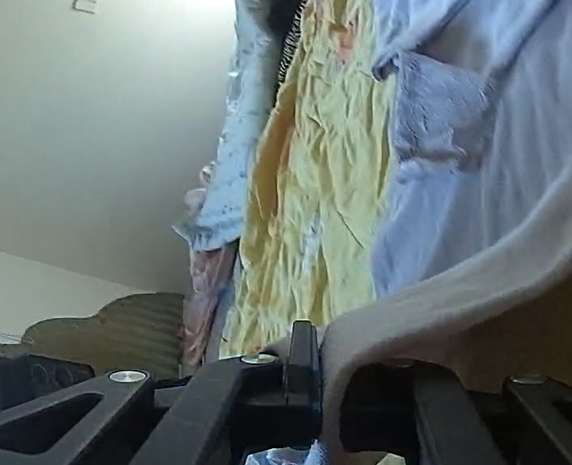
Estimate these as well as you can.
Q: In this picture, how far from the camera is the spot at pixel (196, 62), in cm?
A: 234.6 cm
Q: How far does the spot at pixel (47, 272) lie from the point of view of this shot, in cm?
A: 254.1 cm
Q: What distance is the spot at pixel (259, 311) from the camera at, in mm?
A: 766 mm
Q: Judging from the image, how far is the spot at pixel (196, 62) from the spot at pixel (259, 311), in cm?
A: 179.4 cm
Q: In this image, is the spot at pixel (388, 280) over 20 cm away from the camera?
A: yes
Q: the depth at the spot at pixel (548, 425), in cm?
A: 7.2 cm
